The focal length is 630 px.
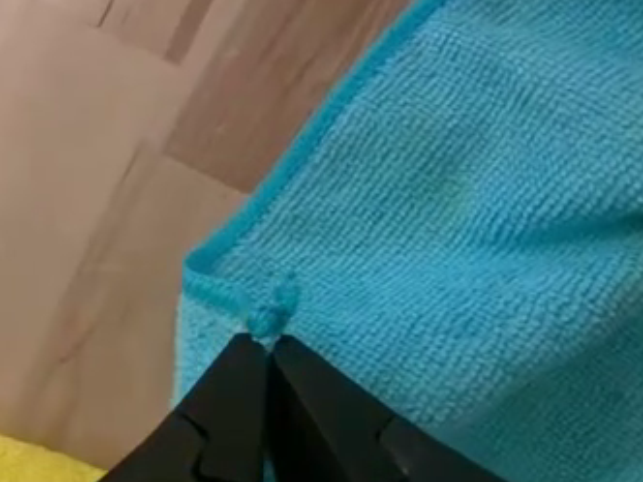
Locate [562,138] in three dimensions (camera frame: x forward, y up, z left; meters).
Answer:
(0.136, 0.021, -0.047)

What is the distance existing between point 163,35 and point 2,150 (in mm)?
51

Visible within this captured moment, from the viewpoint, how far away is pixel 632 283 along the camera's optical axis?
12.7 cm

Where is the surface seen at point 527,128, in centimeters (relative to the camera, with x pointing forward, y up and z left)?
(13.8, 2.3, -4.1)

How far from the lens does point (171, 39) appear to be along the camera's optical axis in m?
0.154

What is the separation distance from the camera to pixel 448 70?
0.142 m

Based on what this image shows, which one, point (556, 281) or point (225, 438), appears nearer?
point (225, 438)

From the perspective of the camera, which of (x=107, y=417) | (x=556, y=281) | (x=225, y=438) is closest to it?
(x=225, y=438)

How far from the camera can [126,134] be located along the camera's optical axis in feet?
0.499

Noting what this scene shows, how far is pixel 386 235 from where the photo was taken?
139mm

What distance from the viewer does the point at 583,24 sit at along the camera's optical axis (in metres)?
0.146

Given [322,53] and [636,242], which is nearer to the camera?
[636,242]

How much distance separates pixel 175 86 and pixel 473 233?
0.078m

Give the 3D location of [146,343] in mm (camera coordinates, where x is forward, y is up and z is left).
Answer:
(149, -25, 43)

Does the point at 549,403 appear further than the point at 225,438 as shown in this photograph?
Yes

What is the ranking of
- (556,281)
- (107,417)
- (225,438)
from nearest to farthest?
(225,438) < (556,281) < (107,417)

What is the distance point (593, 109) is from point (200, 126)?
0.085 m

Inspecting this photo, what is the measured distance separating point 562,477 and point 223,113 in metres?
0.114

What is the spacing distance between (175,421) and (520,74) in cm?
10.7

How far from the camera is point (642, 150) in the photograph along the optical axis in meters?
0.131

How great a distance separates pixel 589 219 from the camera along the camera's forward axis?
0.131m

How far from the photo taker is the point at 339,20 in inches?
6.11

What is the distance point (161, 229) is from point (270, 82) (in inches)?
1.76
